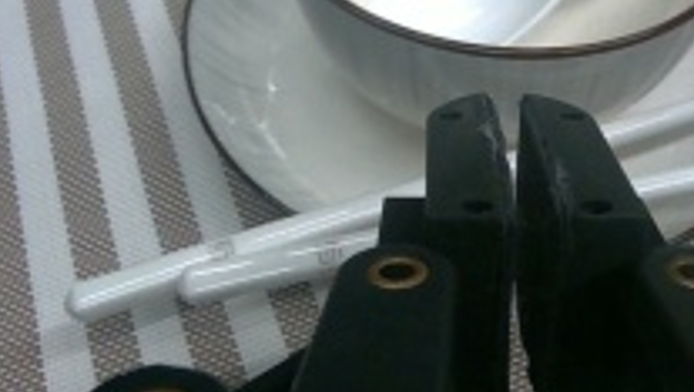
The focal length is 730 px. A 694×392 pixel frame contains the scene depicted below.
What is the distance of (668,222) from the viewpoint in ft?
0.558

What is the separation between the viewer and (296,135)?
8.51 inches

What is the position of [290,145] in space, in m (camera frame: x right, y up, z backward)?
(-0.016, 0.015, -0.212)

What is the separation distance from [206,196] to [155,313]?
3.7 centimetres

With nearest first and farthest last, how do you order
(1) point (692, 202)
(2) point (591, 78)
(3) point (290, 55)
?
(2) point (591, 78) → (1) point (692, 202) → (3) point (290, 55)

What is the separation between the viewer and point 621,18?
20.8 cm

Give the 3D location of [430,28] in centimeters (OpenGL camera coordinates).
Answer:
(2.4, 4.8, -20.3)

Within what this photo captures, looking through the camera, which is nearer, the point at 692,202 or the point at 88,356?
the point at 692,202

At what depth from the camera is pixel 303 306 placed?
0.199 m

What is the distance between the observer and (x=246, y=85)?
0.220 m

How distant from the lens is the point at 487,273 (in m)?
0.076

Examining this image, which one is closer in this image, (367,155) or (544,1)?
(544,1)

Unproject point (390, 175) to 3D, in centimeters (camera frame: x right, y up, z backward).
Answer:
(1.3, 0.6, -21.0)

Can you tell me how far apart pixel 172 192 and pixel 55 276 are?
3.8 cm

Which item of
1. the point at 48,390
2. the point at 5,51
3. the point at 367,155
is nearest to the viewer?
the point at 48,390

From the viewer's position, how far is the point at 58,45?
258 mm

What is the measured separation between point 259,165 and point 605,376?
13.1cm

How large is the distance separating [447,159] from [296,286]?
0.401 feet

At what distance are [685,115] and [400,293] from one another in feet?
0.507

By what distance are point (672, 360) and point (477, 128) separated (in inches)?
1.58

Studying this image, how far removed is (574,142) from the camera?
0.087 m

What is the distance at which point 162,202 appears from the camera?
220 millimetres

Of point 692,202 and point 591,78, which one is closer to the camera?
point 591,78
